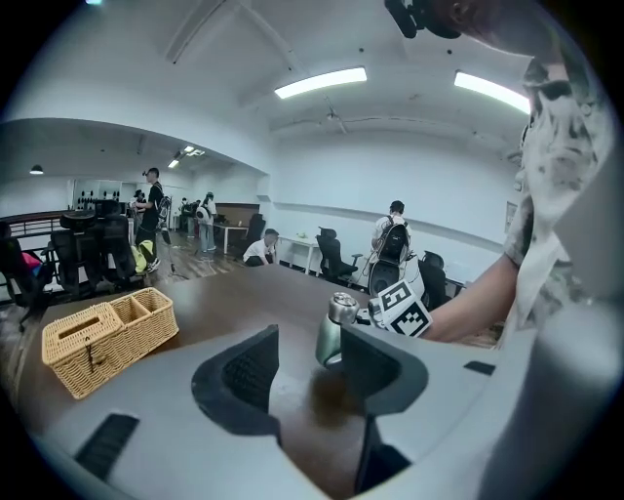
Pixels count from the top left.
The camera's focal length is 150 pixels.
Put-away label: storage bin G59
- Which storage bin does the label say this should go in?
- It should go in storage bin G59.
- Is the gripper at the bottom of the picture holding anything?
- No, its jaws look open and empty.
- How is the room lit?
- By bright ceiling lights.
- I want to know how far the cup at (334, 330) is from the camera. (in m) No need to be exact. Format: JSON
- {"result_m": 0.2}
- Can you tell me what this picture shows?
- It is a fisheye view of a dark tabletop with a wicker basket and a greenish metallic container in front of an open gripper, with people and office chairs in the room behind.
